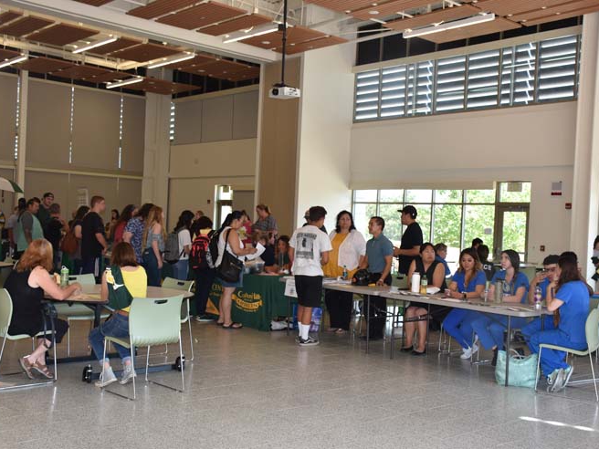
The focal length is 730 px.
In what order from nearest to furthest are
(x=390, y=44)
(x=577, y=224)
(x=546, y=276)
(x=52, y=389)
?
(x=52, y=389) → (x=546, y=276) → (x=577, y=224) → (x=390, y=44)

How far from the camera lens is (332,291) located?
8994 millimetres

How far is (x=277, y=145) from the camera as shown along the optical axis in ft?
47.8

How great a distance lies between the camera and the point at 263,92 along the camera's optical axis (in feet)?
48.3

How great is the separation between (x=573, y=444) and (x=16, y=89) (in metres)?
16.8

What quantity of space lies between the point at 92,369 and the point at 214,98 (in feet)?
43.7

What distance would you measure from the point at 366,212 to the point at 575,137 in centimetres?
469

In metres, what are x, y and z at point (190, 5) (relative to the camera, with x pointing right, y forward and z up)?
(-1.56, 10.45, 3.12)

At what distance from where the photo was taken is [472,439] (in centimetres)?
474

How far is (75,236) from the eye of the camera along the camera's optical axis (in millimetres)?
10734

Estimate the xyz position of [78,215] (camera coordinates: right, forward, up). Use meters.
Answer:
(-3.24, 10.75, 0.13)

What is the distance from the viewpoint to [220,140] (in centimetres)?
1824

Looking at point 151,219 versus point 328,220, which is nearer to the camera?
point 151,219

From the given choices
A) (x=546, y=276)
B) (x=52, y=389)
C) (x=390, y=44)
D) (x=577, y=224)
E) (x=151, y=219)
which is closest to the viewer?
(x=52, y=389)

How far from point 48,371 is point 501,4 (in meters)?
7.05

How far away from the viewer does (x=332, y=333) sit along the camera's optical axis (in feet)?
29.3

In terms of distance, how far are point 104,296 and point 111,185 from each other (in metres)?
14.6

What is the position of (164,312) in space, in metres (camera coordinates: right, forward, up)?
(-1.01, 5.51, -0.66)

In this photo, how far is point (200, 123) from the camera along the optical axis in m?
19.0

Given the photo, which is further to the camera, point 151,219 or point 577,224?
point 577,224

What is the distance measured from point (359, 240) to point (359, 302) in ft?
5.47

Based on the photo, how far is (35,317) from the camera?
5.63 metres

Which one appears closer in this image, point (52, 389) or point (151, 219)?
point (52, 389)
